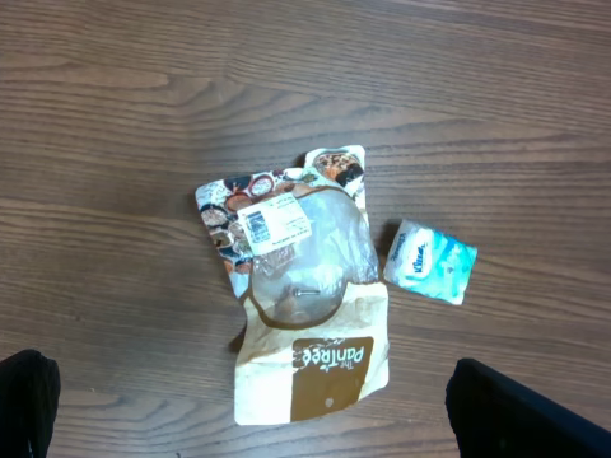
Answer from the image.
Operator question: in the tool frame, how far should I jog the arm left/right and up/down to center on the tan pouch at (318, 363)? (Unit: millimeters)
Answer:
right by 54 / down by 165
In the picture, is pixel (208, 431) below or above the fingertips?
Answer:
below
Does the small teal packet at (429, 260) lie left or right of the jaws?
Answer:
right
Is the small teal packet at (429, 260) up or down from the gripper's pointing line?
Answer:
down
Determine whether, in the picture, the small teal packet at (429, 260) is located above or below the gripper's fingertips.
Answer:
above
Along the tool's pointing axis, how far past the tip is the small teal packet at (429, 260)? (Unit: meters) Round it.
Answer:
0.22
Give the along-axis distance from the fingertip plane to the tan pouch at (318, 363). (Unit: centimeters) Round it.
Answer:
18
